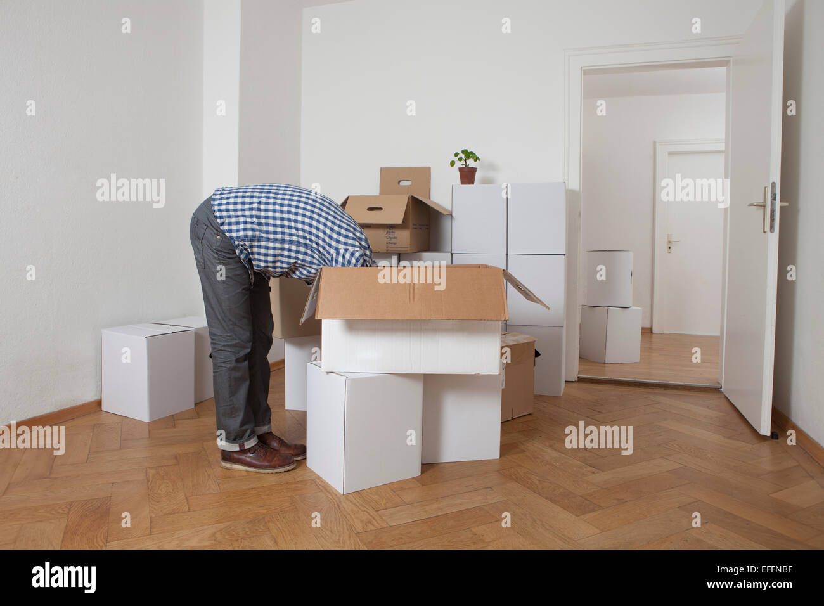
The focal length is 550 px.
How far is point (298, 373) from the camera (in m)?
2.56
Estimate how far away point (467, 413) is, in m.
1.93
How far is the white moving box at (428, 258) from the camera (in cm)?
308.0
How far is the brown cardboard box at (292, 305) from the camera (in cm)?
248.2
